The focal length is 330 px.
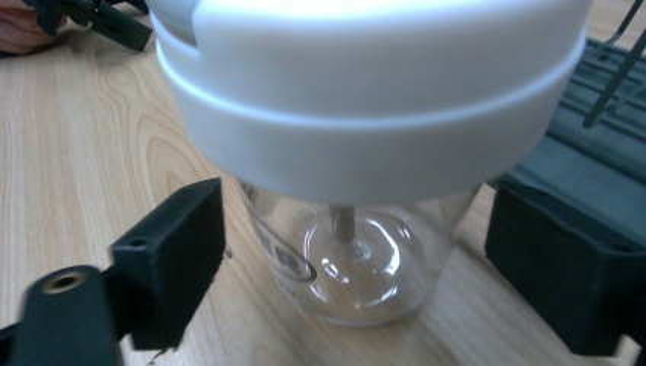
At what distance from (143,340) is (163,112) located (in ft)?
0.64

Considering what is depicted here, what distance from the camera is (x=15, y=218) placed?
0.558 ft

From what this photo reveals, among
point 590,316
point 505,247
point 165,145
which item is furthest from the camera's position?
point 165,145

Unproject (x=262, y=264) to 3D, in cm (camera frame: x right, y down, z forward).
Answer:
(-2.6, 3.6, 14.4)

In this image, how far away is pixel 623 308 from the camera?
0.06m

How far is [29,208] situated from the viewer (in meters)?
0.17

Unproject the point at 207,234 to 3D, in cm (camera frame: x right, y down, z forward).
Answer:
(-2.8, 1.3, 8.1)

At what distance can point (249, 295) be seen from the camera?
0.442 feet

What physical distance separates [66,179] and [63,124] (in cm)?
6.1

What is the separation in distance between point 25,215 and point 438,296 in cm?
20.6

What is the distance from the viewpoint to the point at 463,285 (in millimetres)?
132

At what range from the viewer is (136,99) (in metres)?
0.24

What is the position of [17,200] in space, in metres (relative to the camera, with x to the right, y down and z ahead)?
(-0.166, 0.010, 0.179)

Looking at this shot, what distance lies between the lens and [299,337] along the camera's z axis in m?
0.12

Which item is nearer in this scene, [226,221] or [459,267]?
[459,267]

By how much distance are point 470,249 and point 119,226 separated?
0.17m

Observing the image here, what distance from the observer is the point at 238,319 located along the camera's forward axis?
0.13 m

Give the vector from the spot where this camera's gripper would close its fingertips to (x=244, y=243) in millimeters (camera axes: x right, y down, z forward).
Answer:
(-44, 21, 39)

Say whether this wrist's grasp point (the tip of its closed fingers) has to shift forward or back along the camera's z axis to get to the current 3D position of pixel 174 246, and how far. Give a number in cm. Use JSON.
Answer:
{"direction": "back", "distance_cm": 4.5}

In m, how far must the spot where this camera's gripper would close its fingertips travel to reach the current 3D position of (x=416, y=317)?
0.05

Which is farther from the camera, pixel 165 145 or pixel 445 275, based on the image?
pixel 165 145

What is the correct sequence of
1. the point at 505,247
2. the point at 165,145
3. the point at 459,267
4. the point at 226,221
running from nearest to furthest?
the point at 505,247 < the point at 459,267 < the point at 226,221 < the point at 165,145

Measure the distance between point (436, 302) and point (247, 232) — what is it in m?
0.09

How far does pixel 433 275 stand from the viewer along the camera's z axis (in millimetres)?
132

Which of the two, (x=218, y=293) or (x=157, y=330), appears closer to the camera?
(x=157, y=330)

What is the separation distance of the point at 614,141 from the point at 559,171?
0.093ft

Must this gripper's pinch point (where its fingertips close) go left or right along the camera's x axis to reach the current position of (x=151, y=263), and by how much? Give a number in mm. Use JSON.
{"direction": "left", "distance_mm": 40}
